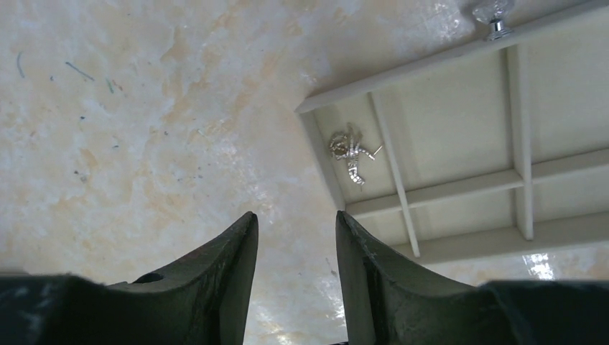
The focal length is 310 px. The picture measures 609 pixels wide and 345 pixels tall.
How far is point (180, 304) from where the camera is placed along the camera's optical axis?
5.3cm

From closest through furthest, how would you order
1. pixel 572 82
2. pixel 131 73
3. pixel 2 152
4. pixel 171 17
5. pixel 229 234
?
1. pixel 229 234
2. pixel 572 82
3. pixel 171 17
4. pixel 131 73
5. pixel 2 152

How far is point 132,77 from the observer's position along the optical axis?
229 mm

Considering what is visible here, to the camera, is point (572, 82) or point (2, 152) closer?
point (572, 82)

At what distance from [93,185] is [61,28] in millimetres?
134

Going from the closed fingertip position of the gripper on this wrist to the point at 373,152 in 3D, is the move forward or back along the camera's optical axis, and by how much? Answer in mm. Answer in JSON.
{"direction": "forward", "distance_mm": 67}

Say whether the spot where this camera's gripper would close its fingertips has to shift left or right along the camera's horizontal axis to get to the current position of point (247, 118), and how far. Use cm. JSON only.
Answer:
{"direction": "left", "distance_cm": 3.8}

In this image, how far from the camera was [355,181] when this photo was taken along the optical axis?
8.92 inches

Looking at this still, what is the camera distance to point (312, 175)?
234mm

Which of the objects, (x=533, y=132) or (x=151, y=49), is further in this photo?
(x=151, y=49)

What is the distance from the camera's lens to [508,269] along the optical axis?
23.5cm

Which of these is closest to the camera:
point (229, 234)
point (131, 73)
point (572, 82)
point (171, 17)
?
point (229, 234)

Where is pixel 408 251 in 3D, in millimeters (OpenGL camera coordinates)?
(78, -58, -231)

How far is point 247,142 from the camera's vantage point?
0.233 metres

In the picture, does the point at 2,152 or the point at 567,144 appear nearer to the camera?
the point at 567,144

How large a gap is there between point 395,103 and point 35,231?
39.3 cm

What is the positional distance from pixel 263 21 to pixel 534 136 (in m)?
0.181

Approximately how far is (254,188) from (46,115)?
0.625 ft

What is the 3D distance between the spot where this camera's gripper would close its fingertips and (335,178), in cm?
8.5

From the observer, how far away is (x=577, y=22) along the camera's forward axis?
15.4 cm

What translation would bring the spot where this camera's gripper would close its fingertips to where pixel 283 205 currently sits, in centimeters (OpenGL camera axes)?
(-1.3, -0.5, -10.3)

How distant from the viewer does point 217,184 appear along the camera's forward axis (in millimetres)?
256

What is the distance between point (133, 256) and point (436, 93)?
1.045ft

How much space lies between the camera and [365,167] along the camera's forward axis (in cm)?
22.2

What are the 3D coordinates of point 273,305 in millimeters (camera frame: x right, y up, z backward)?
(-31, -131, -309)

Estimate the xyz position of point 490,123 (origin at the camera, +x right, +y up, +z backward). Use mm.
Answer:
(114, 31, -190)

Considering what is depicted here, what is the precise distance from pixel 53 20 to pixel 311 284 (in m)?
0.290
